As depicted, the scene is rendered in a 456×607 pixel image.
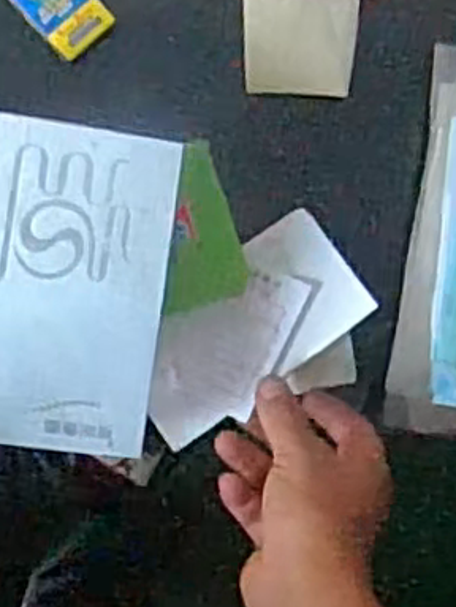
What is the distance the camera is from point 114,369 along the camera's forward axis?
514mm

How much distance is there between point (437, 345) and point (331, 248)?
0.084 meters

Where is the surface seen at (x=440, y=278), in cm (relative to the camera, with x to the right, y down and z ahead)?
(12.4, -1.4, 58.4)

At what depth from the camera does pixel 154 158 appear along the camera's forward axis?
51.2 centimetres

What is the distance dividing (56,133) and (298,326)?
7.29 inches

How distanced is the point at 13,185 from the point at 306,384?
215 millimetres

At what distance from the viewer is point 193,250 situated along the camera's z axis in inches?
23.01

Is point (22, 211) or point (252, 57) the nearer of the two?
point (22, 211)

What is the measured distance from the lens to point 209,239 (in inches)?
23.03

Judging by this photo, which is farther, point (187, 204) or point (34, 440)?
point (187, 204)

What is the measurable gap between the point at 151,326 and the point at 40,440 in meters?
0.080

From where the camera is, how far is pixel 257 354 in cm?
59.3

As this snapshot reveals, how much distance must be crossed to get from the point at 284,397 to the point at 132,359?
0.325ft

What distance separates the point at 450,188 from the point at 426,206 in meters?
0.027

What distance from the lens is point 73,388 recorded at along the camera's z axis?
1.672ft

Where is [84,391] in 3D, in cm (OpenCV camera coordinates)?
(-7.3, 4.5, 51.0)

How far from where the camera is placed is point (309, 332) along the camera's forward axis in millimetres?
592

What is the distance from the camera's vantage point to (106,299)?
51.2 cm

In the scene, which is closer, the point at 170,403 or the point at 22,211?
the point at 22,211

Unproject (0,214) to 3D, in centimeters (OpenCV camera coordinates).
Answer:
(-11.4, -4.5, 50.3)

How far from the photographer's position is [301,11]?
23.70 inches
